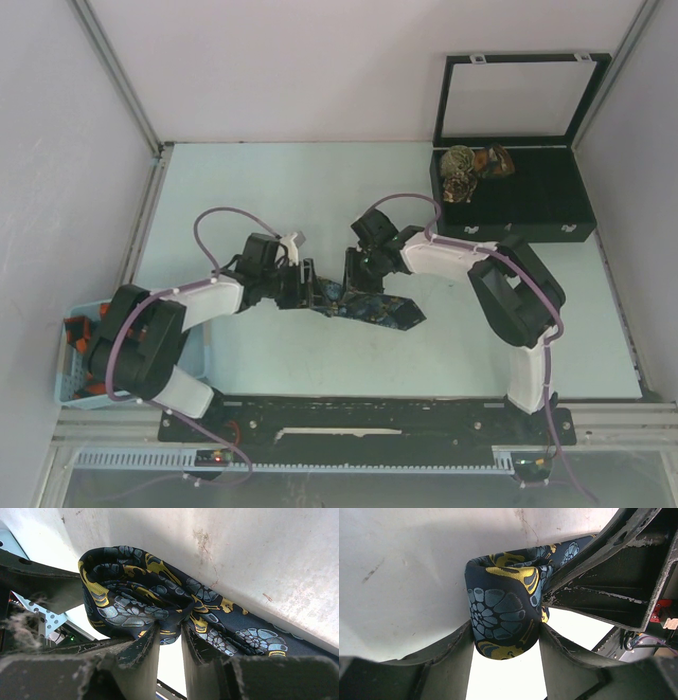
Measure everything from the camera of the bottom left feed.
Query: is the gripper right of the unrolled length at (248,632)
Format: JSON
Result: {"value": false}
Query: In this wrist-cam shot, is the coil at (120,600) on the left or the right side of the fingers? Format: JSON
Result: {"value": "left"}
